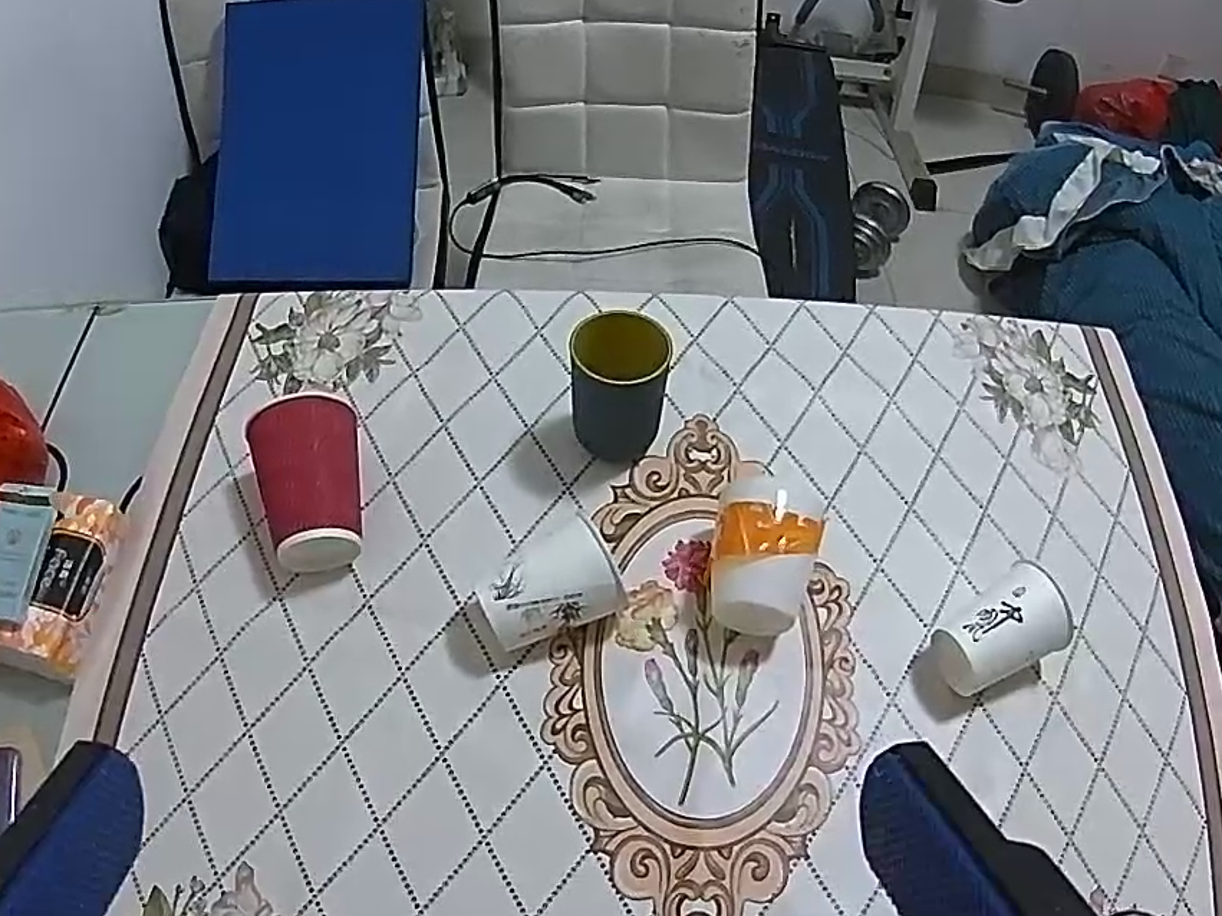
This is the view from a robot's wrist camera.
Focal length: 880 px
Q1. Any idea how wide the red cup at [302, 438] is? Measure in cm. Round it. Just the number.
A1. 7

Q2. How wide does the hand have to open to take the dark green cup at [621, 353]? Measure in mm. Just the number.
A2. 66

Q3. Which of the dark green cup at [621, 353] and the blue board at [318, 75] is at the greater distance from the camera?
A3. blue board

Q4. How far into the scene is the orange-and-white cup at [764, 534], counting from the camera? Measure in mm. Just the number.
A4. 559

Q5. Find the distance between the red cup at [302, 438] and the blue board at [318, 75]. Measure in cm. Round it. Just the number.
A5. 76

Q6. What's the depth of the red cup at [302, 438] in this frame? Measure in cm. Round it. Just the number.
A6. 62

